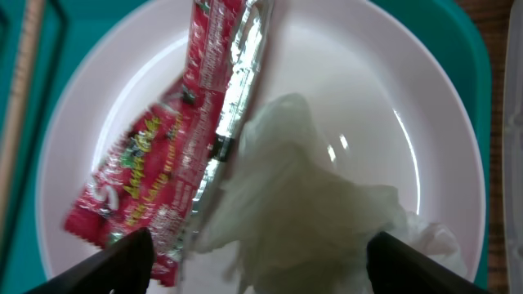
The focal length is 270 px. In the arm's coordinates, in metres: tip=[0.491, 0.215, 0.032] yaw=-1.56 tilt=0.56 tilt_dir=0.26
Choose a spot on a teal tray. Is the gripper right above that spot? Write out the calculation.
Teal tray: pixel (77, 23)
Spot straight below the gripper: (266, 230)
Gap right in the picture ≈ -0.116 m
Gap up in the picture ≈ 0.113 m
Picture right, in the arm's axes = (cos(yaw), sin(yaw)) = (cos(-1.56), sin(-1.56)) = (0.011, -1.000)
Picture up, in the arm's axes = (-sin(yaw), cos(yaw)) = (1.000, 0.011)
Move = gap right * picture right + gap up * picture up = -0.116 * (0.011, -1.000) + 0.113 * (1.000, 0.011) = (0.112, 0.117) m
Goal = tip + move = (0.491, 0.215) + (0.112, 0.117) = (0.603, 0.332) m
Distance to move = sqrt(0.112^2 + 0.117^2) = 0.162 m
Lined up (within 0.02 m)? 0.162 >= 0.02, so no
